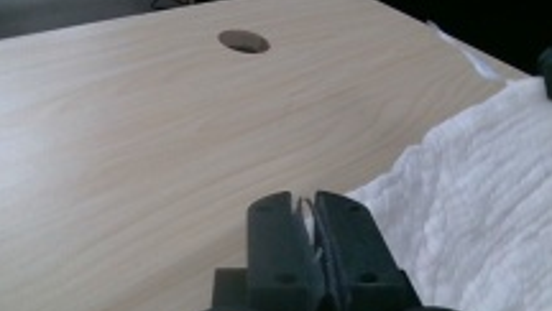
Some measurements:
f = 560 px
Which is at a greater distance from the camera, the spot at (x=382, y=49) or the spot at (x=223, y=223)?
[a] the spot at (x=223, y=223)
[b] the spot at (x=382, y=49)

b

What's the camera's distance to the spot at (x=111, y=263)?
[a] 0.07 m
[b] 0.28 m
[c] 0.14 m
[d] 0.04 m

b

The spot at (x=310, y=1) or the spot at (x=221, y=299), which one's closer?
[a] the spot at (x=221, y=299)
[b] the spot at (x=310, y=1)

a

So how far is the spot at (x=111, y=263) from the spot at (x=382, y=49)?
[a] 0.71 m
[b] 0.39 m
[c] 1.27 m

b

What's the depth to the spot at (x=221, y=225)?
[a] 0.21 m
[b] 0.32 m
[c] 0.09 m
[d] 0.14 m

b

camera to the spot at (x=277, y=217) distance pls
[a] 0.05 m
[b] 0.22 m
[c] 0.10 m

c

